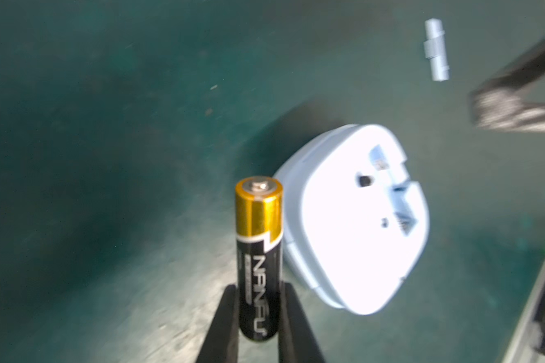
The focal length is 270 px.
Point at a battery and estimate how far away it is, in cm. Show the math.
Pixel: (258, 191)
Edges: (258, 176), (258, 341)
Apparent size = 341 - 176 = 165 px
Actual size ≈ 5.0 cm
Depth = focal length × actual size / apparent size = 270 × 5.0 / 165 = 8.2 cm
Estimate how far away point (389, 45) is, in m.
0.237
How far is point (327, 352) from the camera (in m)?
0.178
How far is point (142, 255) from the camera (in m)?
0.134
